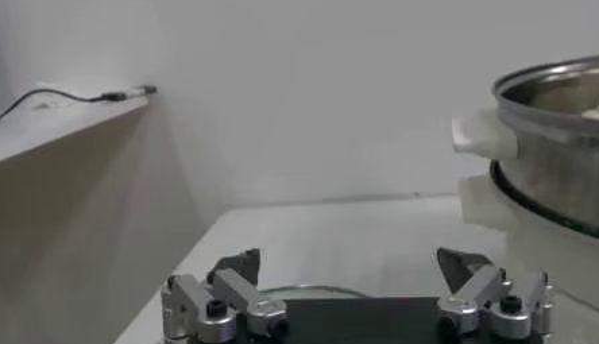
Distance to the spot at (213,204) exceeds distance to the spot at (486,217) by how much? About 44.9 centimeters further away.
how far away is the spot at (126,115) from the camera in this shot Maybe 77.1 centimeters.
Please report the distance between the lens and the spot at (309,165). The camera is 73.1 centimeters from the spot at (309,165).
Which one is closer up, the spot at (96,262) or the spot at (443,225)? That's the spot at (443,225).
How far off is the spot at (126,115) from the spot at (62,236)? Roughly 29.3 centimeters.
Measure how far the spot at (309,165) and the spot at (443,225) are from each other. Approximately 23.7 centimeters.
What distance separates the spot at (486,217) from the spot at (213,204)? Roughly 53.9 centimeters.
